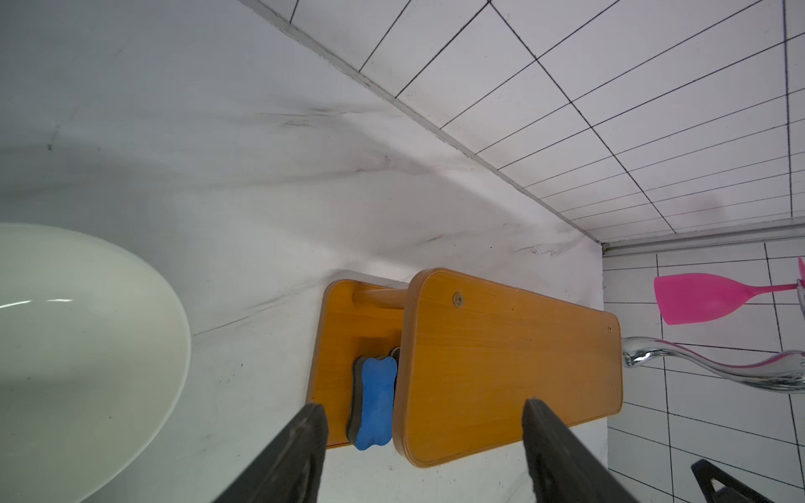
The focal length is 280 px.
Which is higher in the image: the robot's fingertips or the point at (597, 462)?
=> In the image, the robot's fingertips appear higher than the point at (597, 462).
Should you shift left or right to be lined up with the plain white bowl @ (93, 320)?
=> The answer is left.
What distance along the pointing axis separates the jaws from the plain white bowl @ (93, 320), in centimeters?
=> 7.4 centimeters forward.
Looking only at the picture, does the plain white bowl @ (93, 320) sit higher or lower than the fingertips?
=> In the picture, the plain white bowl @ (93, 320) appears higher than the fingertips.
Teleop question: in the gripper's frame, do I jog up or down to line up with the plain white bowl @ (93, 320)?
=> Shift down.
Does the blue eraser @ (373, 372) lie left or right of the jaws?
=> My answer: left.
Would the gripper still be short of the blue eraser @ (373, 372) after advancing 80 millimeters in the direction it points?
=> yes
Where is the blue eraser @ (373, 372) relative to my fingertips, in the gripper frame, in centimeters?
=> You'd move 3.9 centimeters left, 11.6 centimeters down and 11.8 centimeters forward.
